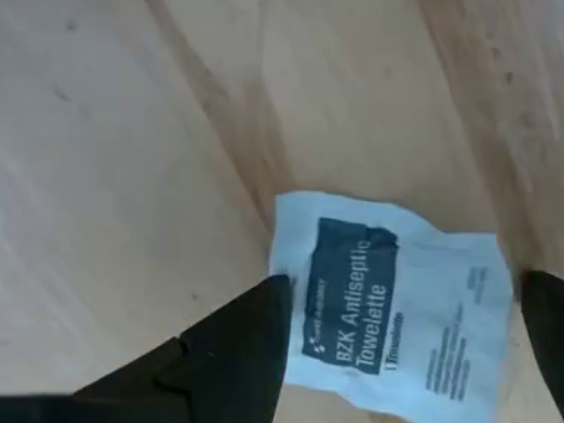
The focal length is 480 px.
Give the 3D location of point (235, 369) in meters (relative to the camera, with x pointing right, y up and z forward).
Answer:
(-0.007, -0.024, 0.075)

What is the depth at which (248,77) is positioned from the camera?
0.092 metres

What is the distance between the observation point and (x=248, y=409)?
0.267ft

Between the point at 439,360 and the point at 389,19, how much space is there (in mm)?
75

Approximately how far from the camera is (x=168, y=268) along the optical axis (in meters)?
0.109

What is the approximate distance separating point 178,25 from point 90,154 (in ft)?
0.106

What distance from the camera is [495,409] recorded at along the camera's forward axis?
0.359ft

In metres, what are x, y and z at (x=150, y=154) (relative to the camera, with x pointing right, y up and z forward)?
(-0.026, 0.011, 0.101)

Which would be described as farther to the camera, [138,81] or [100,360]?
[100,360]

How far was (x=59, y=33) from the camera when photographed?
0.313 ft

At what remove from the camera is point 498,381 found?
10.6cm

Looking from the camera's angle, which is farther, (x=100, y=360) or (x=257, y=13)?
(x=100, y=360)

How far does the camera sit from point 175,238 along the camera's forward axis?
0.107 meters

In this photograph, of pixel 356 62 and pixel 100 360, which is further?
pixel 100 360

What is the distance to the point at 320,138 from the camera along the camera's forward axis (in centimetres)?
9.4

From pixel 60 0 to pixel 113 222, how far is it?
0.044 meters

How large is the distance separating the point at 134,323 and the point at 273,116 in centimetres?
5.9

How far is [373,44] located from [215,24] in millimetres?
29

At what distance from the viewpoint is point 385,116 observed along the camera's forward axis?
90 mm

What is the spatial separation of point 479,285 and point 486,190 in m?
0.021

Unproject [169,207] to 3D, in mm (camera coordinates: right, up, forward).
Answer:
(-23, 1, 104)
